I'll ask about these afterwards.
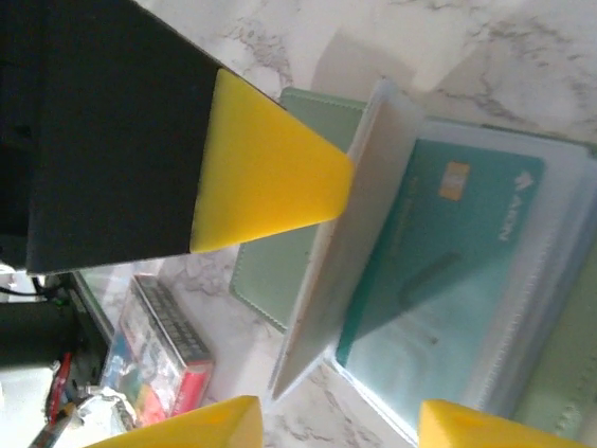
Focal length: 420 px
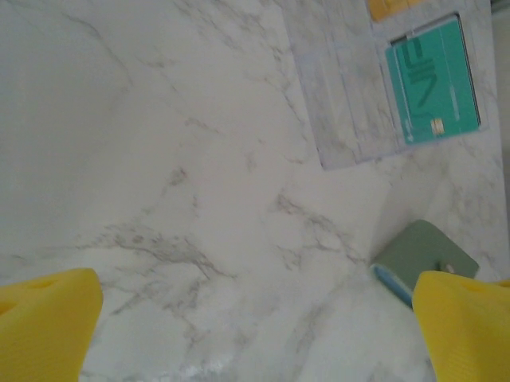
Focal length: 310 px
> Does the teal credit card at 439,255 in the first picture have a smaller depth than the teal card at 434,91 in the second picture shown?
Yes
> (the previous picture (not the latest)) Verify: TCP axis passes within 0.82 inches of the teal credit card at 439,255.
No
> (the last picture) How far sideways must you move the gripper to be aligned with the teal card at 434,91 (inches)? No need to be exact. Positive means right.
6
